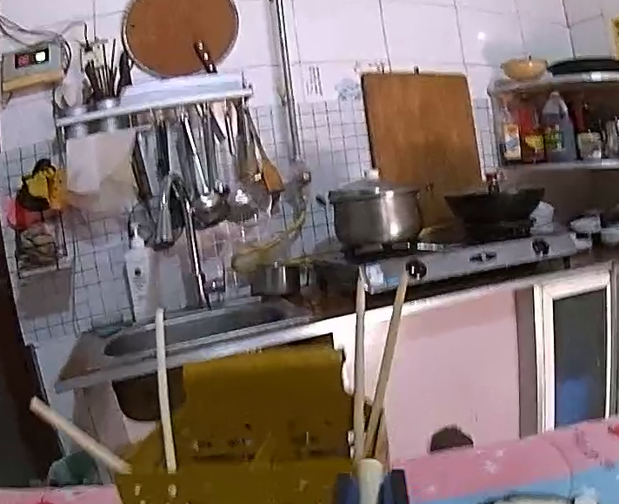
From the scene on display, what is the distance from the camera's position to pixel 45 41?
4.804ft

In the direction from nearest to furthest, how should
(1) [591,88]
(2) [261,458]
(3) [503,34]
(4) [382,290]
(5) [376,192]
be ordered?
(2) [261,458], (4) [382,290], (5) [376,192], (1) [591,88], (3) [503,34]

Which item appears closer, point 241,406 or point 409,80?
point 241,406

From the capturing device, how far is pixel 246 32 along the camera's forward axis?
1676mm

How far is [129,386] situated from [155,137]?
2.479 ft

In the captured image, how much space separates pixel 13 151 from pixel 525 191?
1.553 metres

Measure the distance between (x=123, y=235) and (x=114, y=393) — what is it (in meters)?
0.557

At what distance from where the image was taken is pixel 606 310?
1.459 meters

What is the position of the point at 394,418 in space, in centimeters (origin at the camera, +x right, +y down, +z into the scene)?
(21.5, 42.3, 131.2)

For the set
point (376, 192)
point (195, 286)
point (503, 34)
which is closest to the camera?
point (376, 192)

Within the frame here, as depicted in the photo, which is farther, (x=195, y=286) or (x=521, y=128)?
(x=521, y=128)

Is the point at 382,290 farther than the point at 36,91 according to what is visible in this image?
No

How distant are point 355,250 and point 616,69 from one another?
1250mm

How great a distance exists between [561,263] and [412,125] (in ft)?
2.370

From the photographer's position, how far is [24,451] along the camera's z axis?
1506 mm

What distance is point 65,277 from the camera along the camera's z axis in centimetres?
153.4

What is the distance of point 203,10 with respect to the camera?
1.613m

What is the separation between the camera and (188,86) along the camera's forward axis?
5.182ft

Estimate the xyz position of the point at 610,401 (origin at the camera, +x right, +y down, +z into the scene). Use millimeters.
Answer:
(970, 456, 1481)

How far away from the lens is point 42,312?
151.6 centimetres

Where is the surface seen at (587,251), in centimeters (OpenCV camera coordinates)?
(94.3, -3.1, 166.5)

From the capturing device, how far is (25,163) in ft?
4.852

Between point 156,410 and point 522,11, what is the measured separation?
208.1 cm
